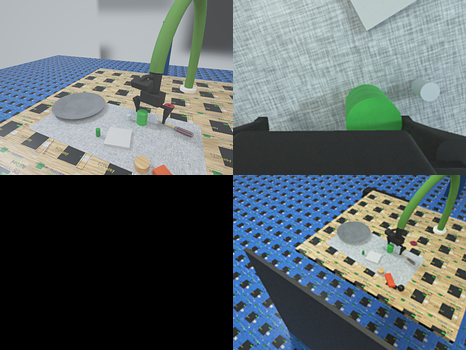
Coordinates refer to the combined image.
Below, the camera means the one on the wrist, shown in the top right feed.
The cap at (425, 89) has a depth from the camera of 0.16 m.
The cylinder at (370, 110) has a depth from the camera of 0.14 m.
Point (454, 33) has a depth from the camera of 0.18 m.
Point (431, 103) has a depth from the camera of 0.19 m.
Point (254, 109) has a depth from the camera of 0.19 m.
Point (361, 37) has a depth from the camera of 0.18 m.
